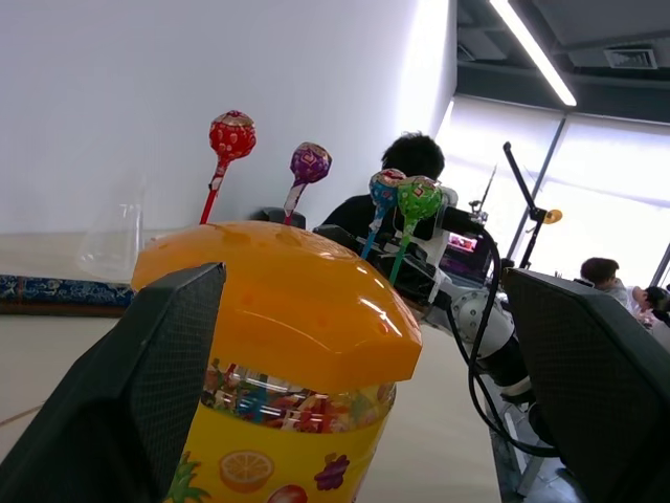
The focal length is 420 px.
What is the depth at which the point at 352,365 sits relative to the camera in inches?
6.22

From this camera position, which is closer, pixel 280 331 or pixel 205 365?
pixel 205 365

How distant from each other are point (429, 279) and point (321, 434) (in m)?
0.240

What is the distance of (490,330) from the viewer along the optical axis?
15.29 inches

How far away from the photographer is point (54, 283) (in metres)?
0.495

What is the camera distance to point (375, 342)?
0.540ft

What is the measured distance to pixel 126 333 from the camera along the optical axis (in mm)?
63

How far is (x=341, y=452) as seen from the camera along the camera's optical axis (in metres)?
0.170

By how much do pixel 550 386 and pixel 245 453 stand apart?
0.391 feet

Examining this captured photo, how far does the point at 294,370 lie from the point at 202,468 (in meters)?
0.055

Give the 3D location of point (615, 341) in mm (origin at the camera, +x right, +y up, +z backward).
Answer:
(44, -14, -64)

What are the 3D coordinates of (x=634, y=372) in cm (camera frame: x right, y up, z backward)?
(4.4, -1.8, -6.0)

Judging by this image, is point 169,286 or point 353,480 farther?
point 353,480

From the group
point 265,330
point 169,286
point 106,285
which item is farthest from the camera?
point 106,285

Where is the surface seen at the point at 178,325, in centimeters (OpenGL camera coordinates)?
(-2.7, -1.3, -7.3)

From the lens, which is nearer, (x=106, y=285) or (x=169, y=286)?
(x=169, y=286)

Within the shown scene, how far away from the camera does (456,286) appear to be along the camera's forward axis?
407 mm

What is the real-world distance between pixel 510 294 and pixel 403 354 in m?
0.086

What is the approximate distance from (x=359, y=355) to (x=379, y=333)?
0.047ft

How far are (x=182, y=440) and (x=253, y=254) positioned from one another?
105 mm

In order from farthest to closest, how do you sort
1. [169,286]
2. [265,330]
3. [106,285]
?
[106,285] > [265,330] > [169,286]

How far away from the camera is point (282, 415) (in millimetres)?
156

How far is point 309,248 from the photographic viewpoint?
0.196 m
